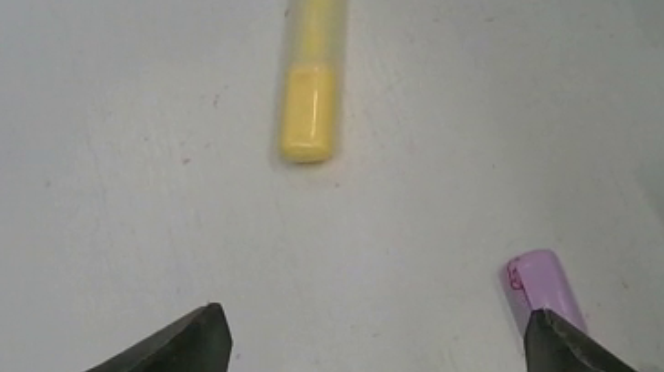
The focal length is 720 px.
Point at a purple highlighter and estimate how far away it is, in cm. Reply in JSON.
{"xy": [542, 289], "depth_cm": 28.8}
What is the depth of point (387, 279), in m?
0.307
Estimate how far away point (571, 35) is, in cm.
33.9
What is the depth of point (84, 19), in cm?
35.8
